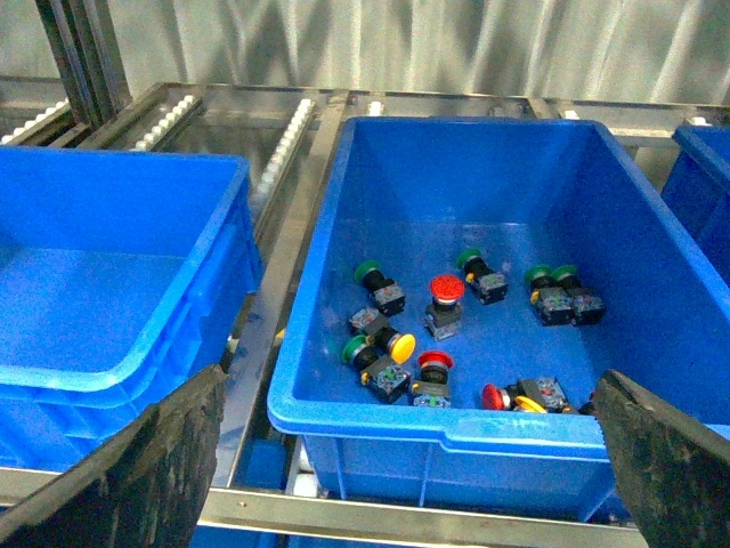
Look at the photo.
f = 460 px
direct distance the surface at (586, 147)–the surface at (272, 110) (inches) = 28
the surface at (250, 259)-to-surface at (272, 110) depth gap (inches) = 20
range the surface at (655, 529) to the surface at (477, 283) (inches) = 21
the surface at (655, 529) depth from viewpoint (inches) = 3
estimated depth of the surface at (477, 283) (inches) = 23
measured depth of the surface at (314, 325) (inches) = 15
the surface at (586, 147) depth (from camera) (inches) = 25
the surface at (567, 112) camera range (inches) = 39
